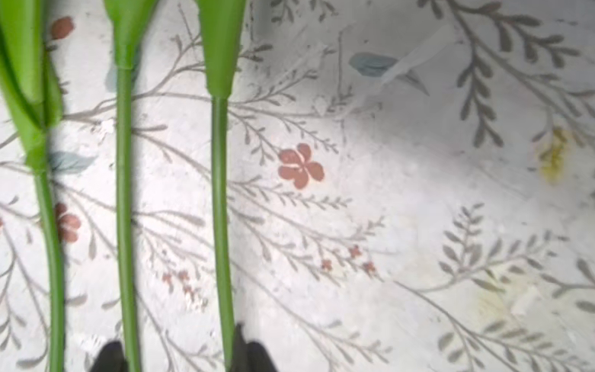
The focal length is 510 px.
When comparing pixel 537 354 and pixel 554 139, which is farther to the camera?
pixel 537 354

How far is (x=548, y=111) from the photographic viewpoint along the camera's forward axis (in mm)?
165

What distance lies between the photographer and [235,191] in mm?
173

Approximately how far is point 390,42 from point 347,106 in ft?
0.072

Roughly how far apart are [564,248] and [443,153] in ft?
0.142

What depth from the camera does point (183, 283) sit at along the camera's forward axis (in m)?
0.184

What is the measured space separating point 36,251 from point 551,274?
0.169 metres

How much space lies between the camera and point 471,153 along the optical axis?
16.9 cm

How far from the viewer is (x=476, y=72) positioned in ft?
0.528

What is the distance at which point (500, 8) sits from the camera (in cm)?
15.5

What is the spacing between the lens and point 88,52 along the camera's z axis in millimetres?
158

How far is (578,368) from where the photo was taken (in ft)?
0.623

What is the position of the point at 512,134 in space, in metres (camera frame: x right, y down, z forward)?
(0.060, -0.016, 0.167)

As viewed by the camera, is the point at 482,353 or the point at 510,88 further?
the point at 482,353

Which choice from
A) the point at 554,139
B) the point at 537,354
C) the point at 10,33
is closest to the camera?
the point at 10,33

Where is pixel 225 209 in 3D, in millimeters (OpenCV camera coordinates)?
(-25, 7, 172)

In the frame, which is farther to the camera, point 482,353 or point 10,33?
point 482,353

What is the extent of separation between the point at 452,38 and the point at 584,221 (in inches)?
2.48

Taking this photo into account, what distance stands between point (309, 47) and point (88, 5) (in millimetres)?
74

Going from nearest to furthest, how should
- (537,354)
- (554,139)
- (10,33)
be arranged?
(10,33) < (554,139) < (537,354)

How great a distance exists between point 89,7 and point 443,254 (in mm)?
135

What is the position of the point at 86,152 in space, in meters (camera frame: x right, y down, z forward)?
(-0.074, -0.010, 0.170)

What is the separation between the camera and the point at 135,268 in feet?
0.600
